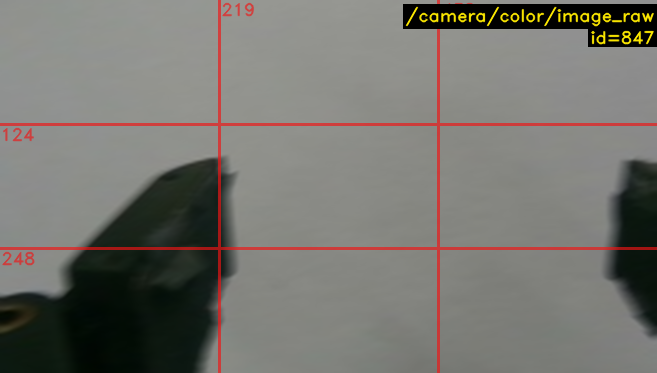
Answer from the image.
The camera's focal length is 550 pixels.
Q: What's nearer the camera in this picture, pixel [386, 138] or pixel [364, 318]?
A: That's pixel [364, 318].
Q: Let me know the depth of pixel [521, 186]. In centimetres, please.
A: I'd estimate 17.9 cm.
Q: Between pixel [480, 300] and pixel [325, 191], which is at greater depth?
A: Pixel [325, 191] is the more distant one.
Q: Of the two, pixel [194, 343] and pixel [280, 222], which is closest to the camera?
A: Pixel [194, 343] is closer to the camera.
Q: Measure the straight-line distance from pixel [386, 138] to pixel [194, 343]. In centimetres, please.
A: I'd say 12.6 cm.
